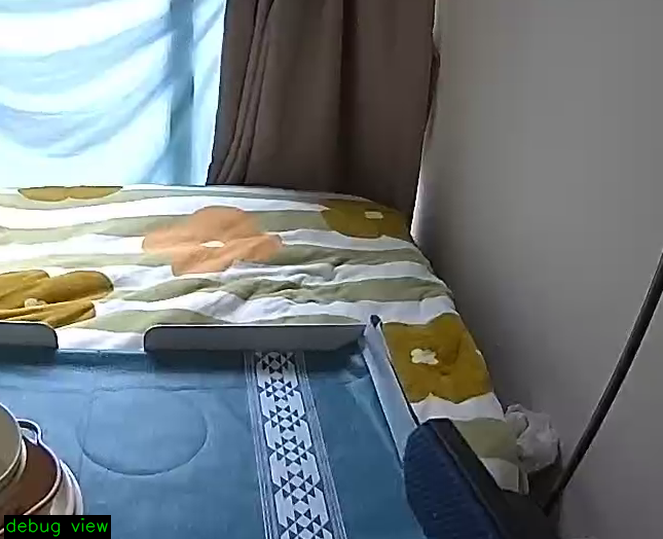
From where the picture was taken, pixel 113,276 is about 1.2 m away.
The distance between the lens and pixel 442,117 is 1.6 m.
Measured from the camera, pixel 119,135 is 1.8 m away.
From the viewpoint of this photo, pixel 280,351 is 0.8 m away.
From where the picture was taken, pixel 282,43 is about 1.6 m away.
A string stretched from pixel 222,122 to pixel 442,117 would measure 0.6 m.
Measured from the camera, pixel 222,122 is 1.7 m away.
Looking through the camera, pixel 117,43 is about 1.7 m away.
